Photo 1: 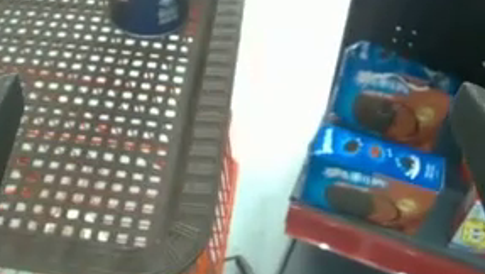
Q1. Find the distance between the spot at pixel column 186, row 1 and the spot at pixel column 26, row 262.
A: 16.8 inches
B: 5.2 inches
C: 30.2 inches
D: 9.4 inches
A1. D

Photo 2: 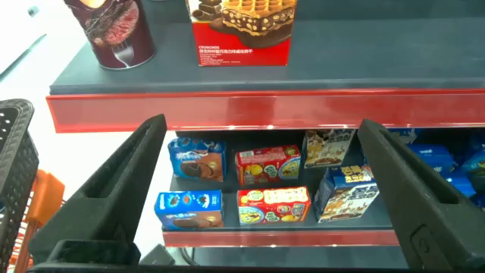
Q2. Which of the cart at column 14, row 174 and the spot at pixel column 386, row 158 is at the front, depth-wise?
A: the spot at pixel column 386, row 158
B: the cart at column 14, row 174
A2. A

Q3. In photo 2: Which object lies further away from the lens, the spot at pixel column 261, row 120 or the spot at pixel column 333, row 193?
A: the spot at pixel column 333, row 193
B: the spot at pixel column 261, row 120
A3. A

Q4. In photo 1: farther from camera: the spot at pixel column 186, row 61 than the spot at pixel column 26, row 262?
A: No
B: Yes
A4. B

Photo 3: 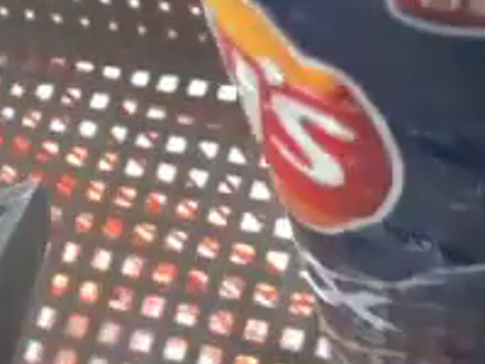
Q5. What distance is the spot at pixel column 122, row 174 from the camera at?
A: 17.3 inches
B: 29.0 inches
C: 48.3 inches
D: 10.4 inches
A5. D

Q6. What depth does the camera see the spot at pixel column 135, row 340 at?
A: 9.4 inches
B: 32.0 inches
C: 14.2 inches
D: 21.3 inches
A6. A

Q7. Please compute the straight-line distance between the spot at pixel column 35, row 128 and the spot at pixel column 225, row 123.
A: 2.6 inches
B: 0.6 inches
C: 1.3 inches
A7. A

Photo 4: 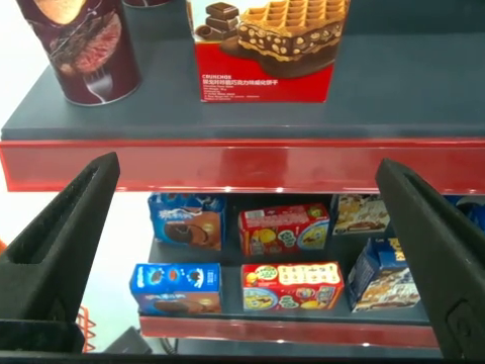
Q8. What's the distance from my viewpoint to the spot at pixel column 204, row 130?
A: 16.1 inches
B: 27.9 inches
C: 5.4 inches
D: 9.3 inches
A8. D

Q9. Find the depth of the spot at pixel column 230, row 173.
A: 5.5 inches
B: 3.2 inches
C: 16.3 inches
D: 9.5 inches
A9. D

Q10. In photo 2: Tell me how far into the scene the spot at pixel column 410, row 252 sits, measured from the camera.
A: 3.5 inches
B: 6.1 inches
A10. A

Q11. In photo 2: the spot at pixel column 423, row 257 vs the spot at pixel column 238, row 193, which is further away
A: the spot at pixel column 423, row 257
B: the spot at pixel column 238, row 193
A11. B

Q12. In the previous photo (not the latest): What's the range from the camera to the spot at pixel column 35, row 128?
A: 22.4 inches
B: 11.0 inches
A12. B

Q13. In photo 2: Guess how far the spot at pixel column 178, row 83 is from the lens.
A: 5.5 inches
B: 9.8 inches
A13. B

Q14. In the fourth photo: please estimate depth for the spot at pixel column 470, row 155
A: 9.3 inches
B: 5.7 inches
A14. A

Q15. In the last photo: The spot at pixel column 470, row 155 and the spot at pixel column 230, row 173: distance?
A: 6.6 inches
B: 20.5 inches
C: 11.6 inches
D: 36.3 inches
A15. A

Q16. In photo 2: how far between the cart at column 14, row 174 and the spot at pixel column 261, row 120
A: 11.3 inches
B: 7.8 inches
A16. A

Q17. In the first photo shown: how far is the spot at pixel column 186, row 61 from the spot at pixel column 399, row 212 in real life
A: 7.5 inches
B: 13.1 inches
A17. B

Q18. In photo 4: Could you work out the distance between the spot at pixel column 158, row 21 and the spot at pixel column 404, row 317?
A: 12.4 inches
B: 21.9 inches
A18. B

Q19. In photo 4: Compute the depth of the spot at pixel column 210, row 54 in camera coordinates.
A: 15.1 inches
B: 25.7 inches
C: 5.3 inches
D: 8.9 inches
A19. D

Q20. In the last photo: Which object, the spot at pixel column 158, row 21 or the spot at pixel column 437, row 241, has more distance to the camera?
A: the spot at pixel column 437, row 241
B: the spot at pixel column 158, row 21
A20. B

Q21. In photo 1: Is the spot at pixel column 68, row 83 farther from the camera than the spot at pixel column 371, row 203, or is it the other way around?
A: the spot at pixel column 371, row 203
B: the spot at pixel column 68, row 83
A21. A

